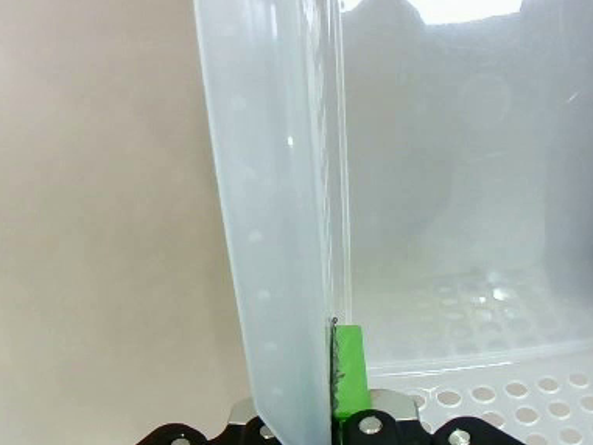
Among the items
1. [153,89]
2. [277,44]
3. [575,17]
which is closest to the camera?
[277,44]

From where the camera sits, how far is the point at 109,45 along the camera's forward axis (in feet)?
0.567

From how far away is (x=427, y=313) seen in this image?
0.208m

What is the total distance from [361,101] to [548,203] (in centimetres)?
7.4

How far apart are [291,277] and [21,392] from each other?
240mm

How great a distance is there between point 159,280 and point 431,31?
0.442 feet

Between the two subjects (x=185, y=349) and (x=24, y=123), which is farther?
(x=185, y=349)

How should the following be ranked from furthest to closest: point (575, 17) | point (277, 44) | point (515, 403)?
point (515, 403) > point (575, 17) > point (277, 44)

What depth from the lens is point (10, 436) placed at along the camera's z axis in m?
0.280

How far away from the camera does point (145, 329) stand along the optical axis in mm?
227

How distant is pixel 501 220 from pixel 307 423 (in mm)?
121

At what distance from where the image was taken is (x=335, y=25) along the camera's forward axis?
0.162 m

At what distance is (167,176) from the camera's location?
0.193 m

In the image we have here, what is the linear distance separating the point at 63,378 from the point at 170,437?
17.8 cm

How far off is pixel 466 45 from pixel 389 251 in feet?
0.248

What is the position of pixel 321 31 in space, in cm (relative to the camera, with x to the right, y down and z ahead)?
(0.7, -5.7, 16.3)

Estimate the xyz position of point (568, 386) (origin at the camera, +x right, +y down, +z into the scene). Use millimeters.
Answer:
(112, 69, 208)

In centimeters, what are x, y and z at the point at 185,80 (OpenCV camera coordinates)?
(-3.6, -4.6, 17.6)

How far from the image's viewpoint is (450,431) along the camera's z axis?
95 millimetres

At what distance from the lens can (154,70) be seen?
0.175 metres

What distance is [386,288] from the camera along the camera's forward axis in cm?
20.4

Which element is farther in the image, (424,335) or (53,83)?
(424,335)

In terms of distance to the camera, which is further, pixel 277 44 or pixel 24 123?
pixel 24 123
